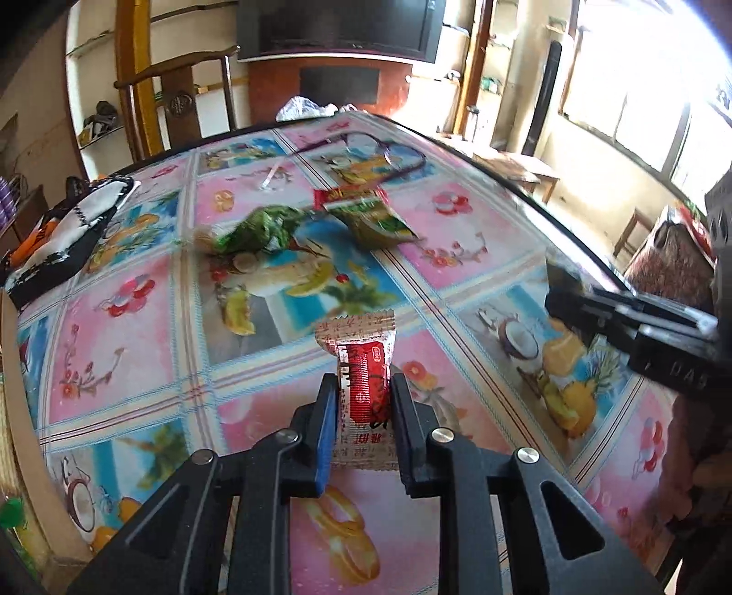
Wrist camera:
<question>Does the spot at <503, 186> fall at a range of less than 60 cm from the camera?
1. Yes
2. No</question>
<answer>1. Yes</answer>
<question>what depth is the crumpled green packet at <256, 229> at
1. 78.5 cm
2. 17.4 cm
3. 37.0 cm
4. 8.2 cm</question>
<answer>2. 17.4 cm</answer>
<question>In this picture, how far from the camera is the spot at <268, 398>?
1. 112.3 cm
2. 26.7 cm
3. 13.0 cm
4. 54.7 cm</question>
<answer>3. 13.0 cm</answer>
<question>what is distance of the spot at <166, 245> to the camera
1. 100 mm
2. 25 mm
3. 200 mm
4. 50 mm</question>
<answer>3. 200 mm</answer>
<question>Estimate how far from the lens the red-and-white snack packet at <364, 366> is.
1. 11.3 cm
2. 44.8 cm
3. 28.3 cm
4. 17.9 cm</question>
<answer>1. 11.3 cm</answer>
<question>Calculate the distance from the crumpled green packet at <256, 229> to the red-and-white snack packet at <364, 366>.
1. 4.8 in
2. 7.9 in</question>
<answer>1. 4.8 in</answer>
